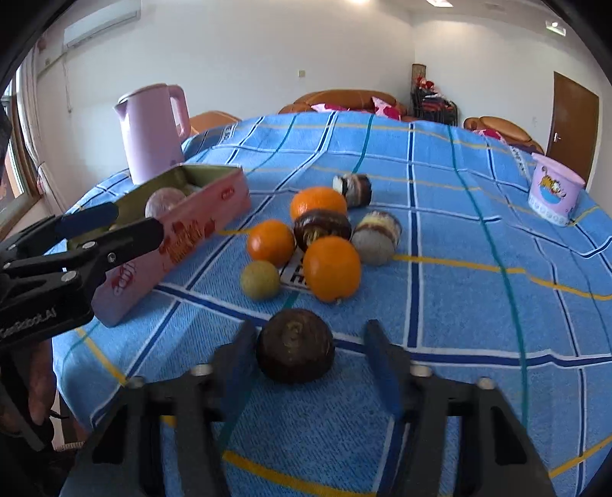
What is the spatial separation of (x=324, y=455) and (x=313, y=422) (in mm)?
18

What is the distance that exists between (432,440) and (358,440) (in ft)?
0.176

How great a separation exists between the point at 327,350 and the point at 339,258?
2.11 inches

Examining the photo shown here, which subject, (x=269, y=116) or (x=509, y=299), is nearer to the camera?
(x=509, y=299)

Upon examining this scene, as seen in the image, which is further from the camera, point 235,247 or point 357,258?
point 235,247

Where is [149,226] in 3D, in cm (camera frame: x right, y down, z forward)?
(-8.6, -2.0, 10.4)

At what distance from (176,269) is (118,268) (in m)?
0.054

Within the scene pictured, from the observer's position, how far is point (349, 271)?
0.131m

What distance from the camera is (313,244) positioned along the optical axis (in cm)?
14.4

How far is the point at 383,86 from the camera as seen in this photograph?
2.727m

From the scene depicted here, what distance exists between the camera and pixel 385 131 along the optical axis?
354 mm

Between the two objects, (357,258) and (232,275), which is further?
(232,275)

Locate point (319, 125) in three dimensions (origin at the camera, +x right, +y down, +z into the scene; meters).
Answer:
(0.021, -0.266, 0.395)

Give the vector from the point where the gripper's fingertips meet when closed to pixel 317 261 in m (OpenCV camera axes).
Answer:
(0.004, -0.038, 0.007)

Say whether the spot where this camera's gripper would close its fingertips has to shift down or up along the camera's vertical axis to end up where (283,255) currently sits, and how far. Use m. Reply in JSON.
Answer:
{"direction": "up", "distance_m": 0.042}

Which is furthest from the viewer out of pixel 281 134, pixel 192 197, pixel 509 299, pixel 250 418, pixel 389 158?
pixel 281 134

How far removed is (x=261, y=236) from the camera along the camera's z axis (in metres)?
0.160

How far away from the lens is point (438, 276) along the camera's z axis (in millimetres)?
149

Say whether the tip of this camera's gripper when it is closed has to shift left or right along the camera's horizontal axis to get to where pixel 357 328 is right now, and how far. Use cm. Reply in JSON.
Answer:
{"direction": "right", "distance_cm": 2.7}

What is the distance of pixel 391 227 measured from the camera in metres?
0.154

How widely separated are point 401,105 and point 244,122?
11.576ft

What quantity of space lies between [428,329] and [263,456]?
0.366 feet

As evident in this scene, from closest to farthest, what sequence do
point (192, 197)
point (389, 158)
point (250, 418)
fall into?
point (250, 418) < point (192, 197) < point (389, 158)

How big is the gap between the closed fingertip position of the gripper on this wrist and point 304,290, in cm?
3.1

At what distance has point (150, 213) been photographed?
195 millimetres

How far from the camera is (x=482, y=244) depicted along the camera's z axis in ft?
0.548

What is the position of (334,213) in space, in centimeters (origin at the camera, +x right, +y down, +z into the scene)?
(1.7, -3.4, 15.9)
